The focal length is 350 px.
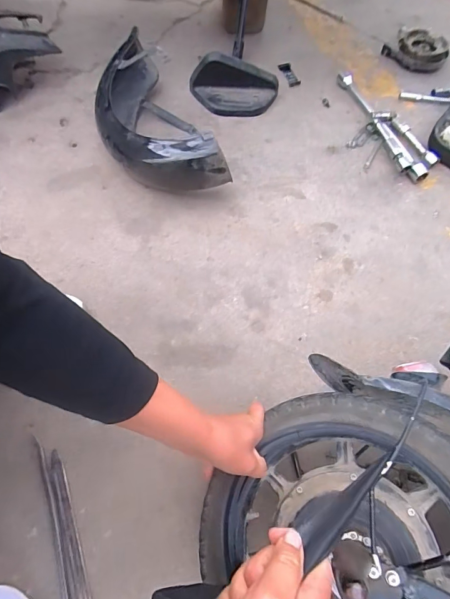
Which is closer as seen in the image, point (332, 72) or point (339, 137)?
point (339, 137)

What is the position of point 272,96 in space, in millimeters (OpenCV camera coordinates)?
(111, -479, 847)

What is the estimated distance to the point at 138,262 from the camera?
65.6 centimetres

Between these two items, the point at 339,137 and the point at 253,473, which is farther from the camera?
the point at 339,137

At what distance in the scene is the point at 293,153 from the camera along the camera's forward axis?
2.568 feet

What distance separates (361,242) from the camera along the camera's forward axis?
2.264ft

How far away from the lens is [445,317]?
0.61 meters

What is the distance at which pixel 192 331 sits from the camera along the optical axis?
606 millimetres

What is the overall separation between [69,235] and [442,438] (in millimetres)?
670

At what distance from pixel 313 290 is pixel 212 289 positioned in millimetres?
184

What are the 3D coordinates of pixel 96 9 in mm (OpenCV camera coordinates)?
(-330, -743, 922)

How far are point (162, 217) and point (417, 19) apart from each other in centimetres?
93.5

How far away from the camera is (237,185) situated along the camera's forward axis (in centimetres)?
73.4

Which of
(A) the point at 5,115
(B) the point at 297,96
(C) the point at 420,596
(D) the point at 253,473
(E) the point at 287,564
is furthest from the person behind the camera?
(B) the point at 297,96

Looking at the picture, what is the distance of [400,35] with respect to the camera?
0.95 metres

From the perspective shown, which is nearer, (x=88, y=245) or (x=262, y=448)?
(x=262, y=448)

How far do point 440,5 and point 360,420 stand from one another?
4.340 feet

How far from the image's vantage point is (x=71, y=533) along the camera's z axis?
0.48m

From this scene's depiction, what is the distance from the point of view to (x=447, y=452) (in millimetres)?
363

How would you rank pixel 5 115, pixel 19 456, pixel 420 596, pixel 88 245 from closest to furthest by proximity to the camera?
1. pixel 420 596
2. pixel 19 456
3. pixel 88 245
4. pixel 5 115

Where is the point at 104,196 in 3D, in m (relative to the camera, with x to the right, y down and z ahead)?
(-0.244, -0.208, 0.717)

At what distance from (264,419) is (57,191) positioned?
0.60 m

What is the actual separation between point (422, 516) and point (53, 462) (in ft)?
1.58
